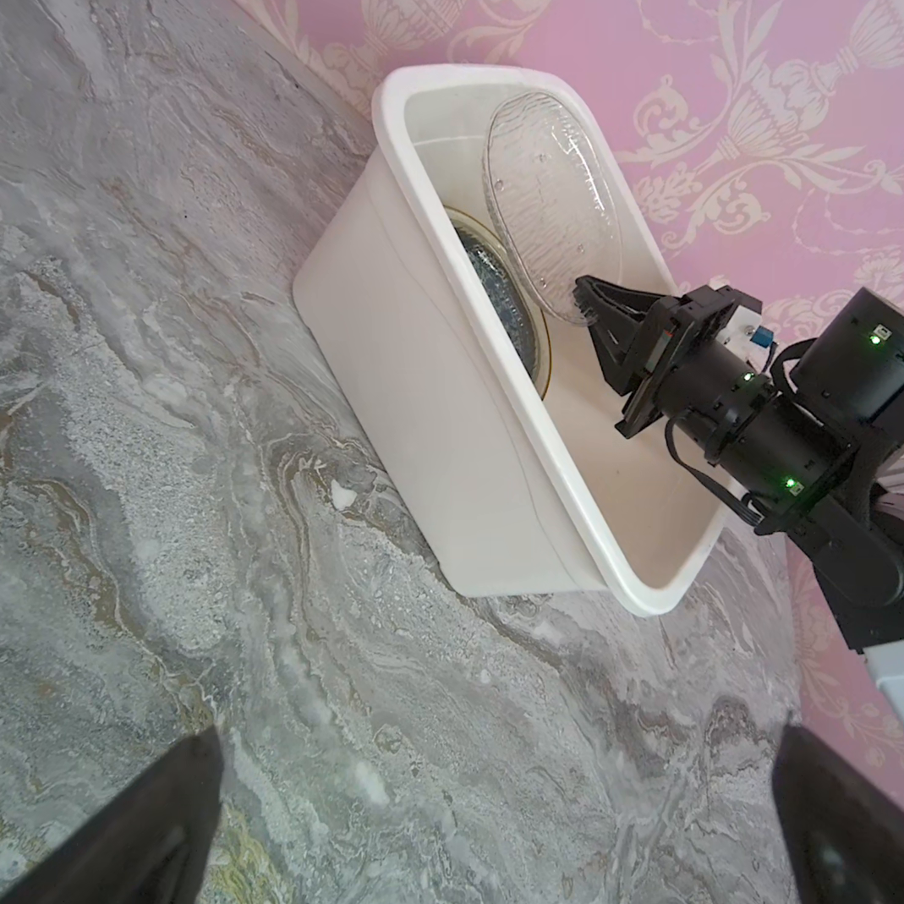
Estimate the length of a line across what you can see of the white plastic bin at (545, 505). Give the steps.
True size ≈ 29.8 cm
Opposite edges: (384, 82), (636, 613)
Apparent size = √((636 - 384)² + (613 - 82)²) = 588 px
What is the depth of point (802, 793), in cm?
8.6
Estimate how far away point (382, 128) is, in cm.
29.1
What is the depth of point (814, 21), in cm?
43.8
